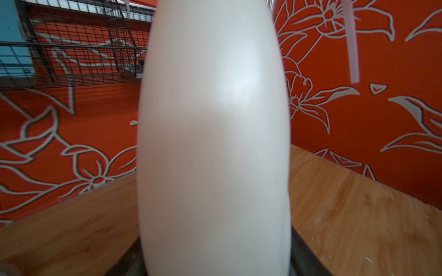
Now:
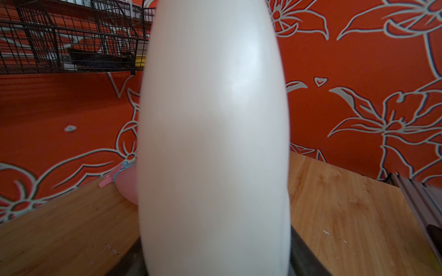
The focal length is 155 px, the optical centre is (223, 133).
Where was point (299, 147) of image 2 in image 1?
[343, 159]
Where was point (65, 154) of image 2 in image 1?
[128, 143]
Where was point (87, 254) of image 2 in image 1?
hidden
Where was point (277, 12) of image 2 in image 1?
[330, 10]
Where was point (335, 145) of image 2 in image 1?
[389, 162]
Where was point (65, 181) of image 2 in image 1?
[127, 165]
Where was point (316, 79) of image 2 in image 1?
[372, 86]
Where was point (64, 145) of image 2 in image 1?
[128, 136]
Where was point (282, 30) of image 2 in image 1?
[335, 30]
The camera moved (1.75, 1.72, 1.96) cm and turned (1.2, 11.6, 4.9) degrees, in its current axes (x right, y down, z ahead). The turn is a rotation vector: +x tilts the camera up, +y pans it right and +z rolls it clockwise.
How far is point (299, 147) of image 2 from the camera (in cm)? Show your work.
Same point in image 1: (343, 159)
Lens distortion: small
With the camera's turn undone = (343, 159) rotated by (-1.2, -11.6, -4.9) degrees = (301, 151)
Shift in y = 151 - 147 = 4 px, too small to triangulate
Estimated depth ≈ 67.4 cm
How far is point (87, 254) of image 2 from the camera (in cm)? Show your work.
Same point in image 1: hidden, so can't triangulate
Estimated depth ≈ 26.2 cm
